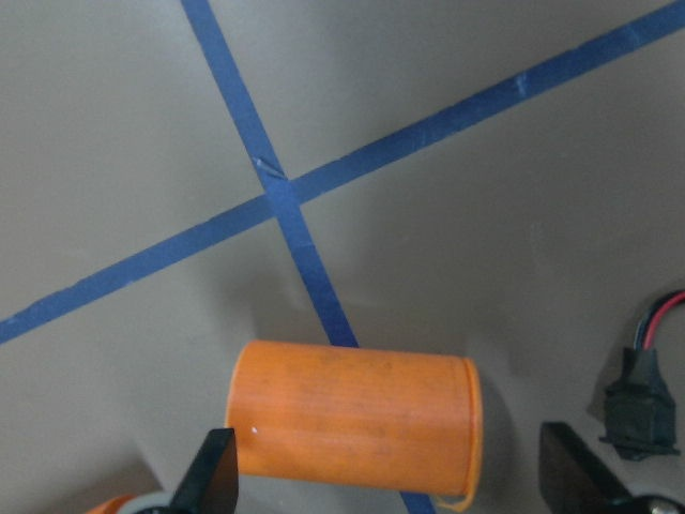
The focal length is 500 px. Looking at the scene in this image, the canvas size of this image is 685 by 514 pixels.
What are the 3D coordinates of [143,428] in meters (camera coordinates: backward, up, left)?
(-0.208, -0.071, 0.084)

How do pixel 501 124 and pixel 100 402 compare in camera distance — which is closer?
pixel 501 124

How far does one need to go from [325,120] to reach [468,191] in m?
0.061

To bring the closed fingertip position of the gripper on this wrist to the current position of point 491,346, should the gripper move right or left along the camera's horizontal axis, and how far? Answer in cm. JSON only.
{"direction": "right", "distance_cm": 4.5}

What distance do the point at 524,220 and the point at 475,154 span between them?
3.1 centimetres

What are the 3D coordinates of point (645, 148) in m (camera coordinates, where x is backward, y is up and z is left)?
(-0.182, 0.041, -0.110)

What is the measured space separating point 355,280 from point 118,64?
0.413 ft

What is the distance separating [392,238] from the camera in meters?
0.193

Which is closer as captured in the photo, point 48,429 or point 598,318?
point 598,318

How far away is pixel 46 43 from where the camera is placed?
19.6 cm

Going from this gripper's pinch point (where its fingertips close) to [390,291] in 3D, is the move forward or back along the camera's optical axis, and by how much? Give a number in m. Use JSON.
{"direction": "forward", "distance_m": 0.034}

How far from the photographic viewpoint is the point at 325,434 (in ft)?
0.512

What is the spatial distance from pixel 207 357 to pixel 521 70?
0.165 metres

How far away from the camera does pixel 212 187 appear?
0.196 m

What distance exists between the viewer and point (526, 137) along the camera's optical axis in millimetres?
185

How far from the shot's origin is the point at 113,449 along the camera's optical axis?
0.688 feet

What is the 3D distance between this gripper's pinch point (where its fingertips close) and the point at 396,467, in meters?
0.010

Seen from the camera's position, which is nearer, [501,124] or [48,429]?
[501,124]

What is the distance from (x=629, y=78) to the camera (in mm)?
180

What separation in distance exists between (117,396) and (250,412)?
0.082 m

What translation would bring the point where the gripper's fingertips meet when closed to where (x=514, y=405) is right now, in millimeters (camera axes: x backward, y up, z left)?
(-35, 0, -54)

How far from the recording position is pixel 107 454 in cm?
21.0

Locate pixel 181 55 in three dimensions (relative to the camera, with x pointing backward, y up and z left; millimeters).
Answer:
(-192, 79, 63)

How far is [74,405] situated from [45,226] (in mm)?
76

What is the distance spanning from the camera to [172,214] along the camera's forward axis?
0.650 ft
